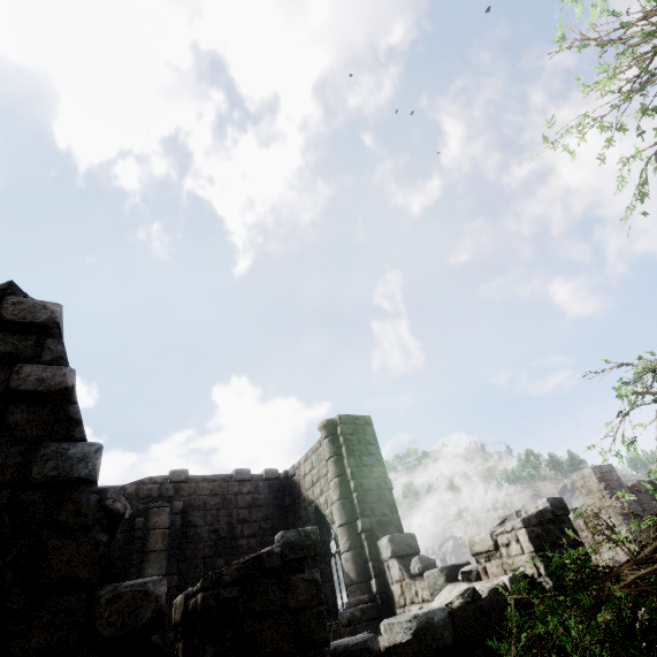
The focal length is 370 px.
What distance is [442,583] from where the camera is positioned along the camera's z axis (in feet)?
24.8

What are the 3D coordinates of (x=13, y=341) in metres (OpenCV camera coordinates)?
(-3.89, 0.14, 4.61)

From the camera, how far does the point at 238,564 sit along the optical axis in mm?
3952

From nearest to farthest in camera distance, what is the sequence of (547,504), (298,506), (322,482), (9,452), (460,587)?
(9,452) → (460,587) → (547,504) → (322,482) → (298,506)

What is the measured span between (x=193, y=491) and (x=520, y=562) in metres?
10.8

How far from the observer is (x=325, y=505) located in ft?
39.6

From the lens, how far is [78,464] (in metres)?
4.14

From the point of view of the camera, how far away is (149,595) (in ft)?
12.3

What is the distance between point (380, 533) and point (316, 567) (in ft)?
20.3

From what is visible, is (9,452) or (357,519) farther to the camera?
(357,519)

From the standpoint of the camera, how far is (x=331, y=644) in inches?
175

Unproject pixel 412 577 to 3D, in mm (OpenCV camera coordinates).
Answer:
(1927, 5637, 8525)

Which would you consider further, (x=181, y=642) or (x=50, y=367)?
(x=50, y=367)

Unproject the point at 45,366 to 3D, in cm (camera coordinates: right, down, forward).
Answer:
(-344, 44, 453)

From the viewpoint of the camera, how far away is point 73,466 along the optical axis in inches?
161

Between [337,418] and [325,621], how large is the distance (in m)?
7.67

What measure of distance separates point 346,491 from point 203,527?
18.4 feet

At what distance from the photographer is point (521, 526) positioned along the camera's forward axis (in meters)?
6.00

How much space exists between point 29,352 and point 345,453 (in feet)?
27.4

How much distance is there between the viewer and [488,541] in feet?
21.2

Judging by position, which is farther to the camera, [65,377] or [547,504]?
[547,504]

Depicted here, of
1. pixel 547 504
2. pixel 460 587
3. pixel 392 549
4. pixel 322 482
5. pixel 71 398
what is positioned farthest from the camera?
pixel 322 482

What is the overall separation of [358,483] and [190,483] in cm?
647
